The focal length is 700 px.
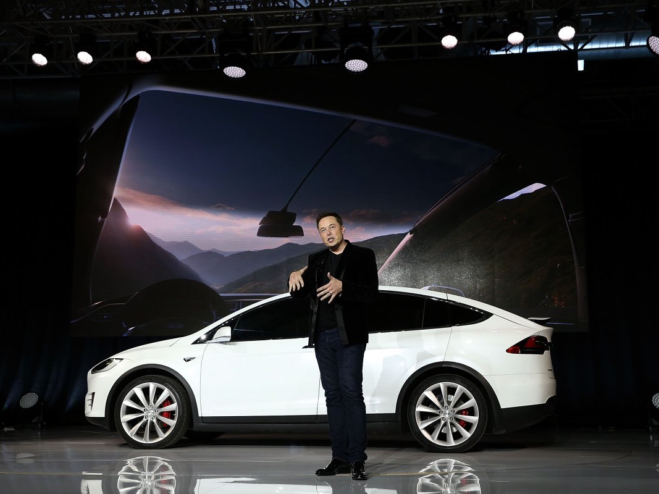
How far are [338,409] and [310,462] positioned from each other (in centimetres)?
94

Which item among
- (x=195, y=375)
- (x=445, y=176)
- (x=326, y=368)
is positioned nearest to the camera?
(x=326, y=368)

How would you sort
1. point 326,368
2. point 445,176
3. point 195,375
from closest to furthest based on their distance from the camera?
1. point 326,368
2. point 195,375
3. point 445,176

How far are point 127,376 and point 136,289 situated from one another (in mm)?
2584

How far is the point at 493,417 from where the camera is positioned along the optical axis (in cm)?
578

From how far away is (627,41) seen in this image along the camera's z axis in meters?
8.85

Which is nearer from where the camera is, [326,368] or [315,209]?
[326,368]

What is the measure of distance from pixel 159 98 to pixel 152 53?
2.27 ft

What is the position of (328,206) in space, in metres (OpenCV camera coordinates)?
(-0.01, -0.51, 8.75)

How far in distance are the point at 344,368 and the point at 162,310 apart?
187 inches

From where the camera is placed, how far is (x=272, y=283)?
861 centimetres

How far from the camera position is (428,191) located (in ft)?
28.1

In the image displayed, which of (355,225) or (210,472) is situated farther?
(355,225)

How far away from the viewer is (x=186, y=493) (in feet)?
13.2

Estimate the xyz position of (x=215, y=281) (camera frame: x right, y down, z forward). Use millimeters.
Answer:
(-1412, 426, 8695)

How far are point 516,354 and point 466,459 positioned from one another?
3.16ft

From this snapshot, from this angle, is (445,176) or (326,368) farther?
(445,176)

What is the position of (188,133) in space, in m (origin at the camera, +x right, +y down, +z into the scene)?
(-1.84, -1.49, 9.14)

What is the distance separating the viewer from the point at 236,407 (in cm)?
612

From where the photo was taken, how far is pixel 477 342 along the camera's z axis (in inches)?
231

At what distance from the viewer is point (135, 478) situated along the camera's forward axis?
4583 mm

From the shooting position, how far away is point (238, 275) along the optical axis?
8.68 metres

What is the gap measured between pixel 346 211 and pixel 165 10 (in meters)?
3.79
